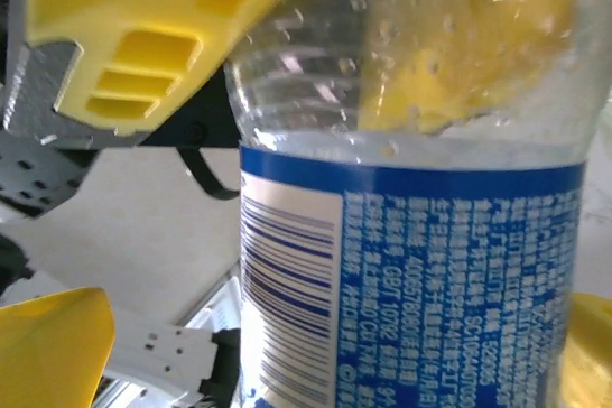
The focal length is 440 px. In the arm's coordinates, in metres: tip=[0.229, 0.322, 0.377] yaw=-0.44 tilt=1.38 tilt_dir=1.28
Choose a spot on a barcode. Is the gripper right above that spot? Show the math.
Barcode: pixel (289, 302)
Where the gripper would land: (328, 312)
Offset right in the image ≈ 0.013 m (as if seen from straight overhead; perspective puts the point's pixel left of the landing spot)
Offset up in the image ≈ -0.016 m (as if seen from straight overhead; perspective puts the point's pixel above the landing spot)
Image right, in the arm's axes = (cos(yaw), sin(yaw)) = (cos(-0.44), sin(-0.44)) = (0.905, -0.426)
Image up, in the arm's axes = (-sin(yaw), cos(yaw)) = (0.426, 0.905)
Move = offset right * image right + offset up * image up = 0.013 * (0.905, -0.426) + (-0.016) * (0.426, 0.905) = (0.005, -0.020) m
New position = tip + move = (0.229, 0.322) + (0.005, -0.020) = (0.234, 0.302) m
Length of the move = sqrt(0.005^2 + (-0.020)^2) = 0.021 m
Lined up (within 0.02 m)? 0.021 >= 0.02, so no
